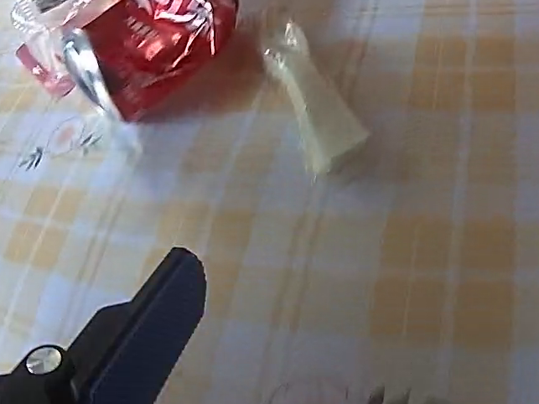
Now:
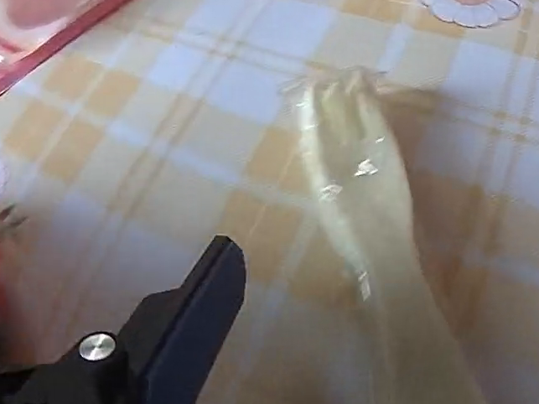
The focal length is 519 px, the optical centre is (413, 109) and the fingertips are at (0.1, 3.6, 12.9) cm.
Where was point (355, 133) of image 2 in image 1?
[280, 30]
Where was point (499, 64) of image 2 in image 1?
out of view
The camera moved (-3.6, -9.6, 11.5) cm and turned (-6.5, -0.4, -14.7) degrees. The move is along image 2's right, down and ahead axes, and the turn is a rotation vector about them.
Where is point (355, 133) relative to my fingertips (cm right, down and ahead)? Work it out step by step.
Match in image 1: (280, 30)
Lens distortion: small
Corrected for the turn = (280, 30) rotated by (6.5, 0.4, 14.7) degrees = (313, -63)
Shift in y = -63 − 133 = -196 px
Pixels from centre = -63 − 109 = -172 px
Depth = (focal length × move down − pixels from centre × move ahead) / shift = (519 × (-9.6) − (-172) × 11.5) / (-196) = (-4982.4 − (-1978)) / (-196) = -3004.4 / (-196) = 15.3 cm
Right of the camera = (x − centre x) × depth / focal length = (355 − 413) × 15.3 / 519 = -1.7 cm
Down from the camera = (y − centre y) × depth / focal length = (133 − 109) × 15.3 / 519 = 0.7 cm
Offset = (right, down, depth) − fingertips = (-1.7, 0.7, 15.3) − (0.1, 3.6, 12.9) = (-1.8, -2.9, 2.4) cm
Is that point where the fingertips would close? no
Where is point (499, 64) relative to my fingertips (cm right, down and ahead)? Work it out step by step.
Match in image 1: out of view, so can't triangulate
Estimated depth ≈ 17.9 cm
Right of the camera = (x − centre x) × depth / focal length = (499 − 413) × 17.9 / 519 = 3.0 cm
Down from the camera = (y − centre y) × depth / focal length = (64 − 109) × 17.9 / 519 = -1.6 cm
Offset = (right, down, depth) − fingertips = (3.0, -1.6, 17.9) − (0.1, 3.6, 12.9) = (2.9, -5.2, 5.0) cm
Is that point where the fingertips would close? no
